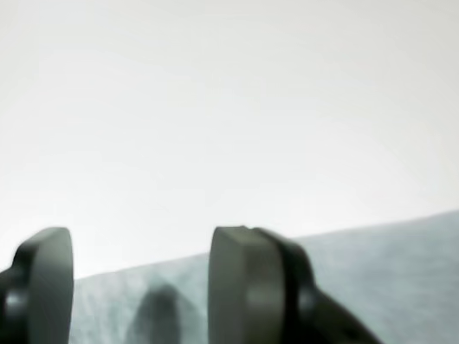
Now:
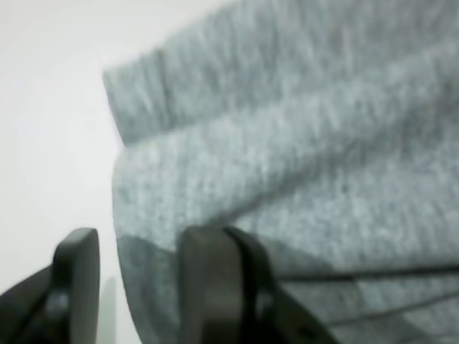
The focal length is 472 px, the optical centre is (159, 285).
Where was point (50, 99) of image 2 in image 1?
out of view
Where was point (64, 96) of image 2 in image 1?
out of view
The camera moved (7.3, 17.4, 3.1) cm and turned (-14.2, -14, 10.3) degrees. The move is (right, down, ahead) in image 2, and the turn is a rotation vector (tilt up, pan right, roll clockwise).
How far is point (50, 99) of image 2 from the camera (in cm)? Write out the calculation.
Same point in image 1: out of view, so can't triangulate
Estimated depth ≈ 15.4 cm
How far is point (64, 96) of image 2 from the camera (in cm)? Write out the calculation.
Same point in image 1: out of view, so can't triangulate
Estimated depth ≈ 15.2 cm
